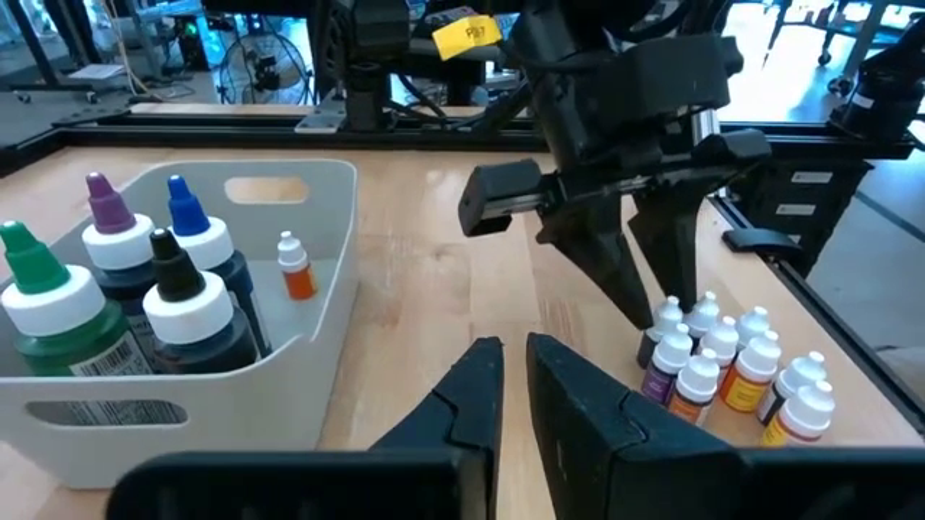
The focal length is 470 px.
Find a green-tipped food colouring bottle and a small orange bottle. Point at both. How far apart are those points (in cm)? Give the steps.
Green-tipped food colouring bottle: at (75, 341), depth ≈ 17.8 cm
Small orange bottle: at (294, 254), depth ≈ 30.1 cm
Offset across the image ≈ 5.3 cm
Depth offset = 30.1 - 17.8 = 12.3 cm
Straight-line distance = √(offset across the image² + depth offset²) = √(5.3² + 12.3²) = 13.4 cm
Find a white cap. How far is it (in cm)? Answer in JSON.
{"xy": [49, 312], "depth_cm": 17.0}
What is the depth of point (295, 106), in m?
0.641
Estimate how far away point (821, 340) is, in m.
0.293
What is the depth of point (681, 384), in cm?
22.6
